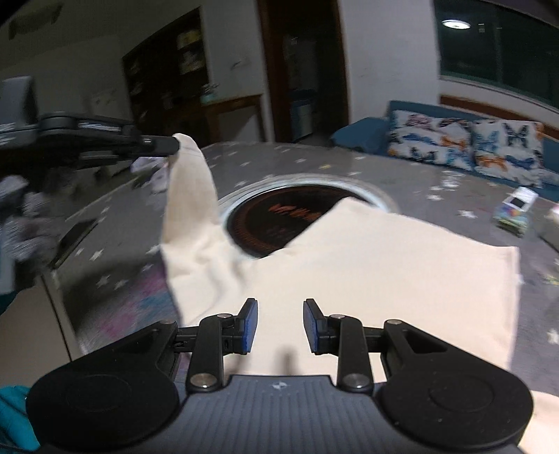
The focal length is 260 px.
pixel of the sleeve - x=189, y=195
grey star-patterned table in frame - yep
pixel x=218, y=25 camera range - 82.1 inches
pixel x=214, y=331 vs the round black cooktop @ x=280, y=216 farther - the round black cooktop @ x=280, y=216
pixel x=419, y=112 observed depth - 61.4 inches
